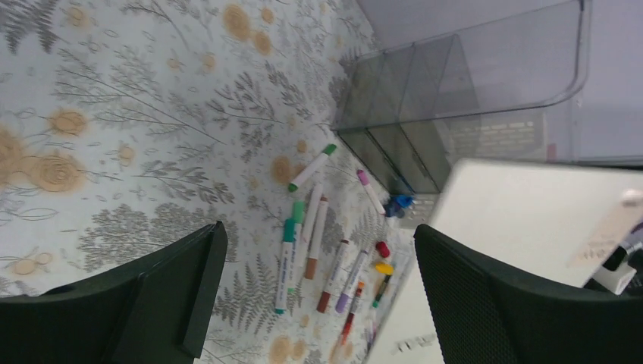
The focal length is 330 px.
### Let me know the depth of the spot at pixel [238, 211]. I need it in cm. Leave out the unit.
37.4

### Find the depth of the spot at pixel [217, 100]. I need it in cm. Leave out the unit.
34.9

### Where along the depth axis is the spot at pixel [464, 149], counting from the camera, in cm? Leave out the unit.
46.9

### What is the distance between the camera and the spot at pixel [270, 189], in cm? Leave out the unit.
41.4

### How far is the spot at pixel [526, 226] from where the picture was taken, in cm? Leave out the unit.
21.4

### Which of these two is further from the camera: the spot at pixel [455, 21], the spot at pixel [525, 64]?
spot at pixel [455, 21]

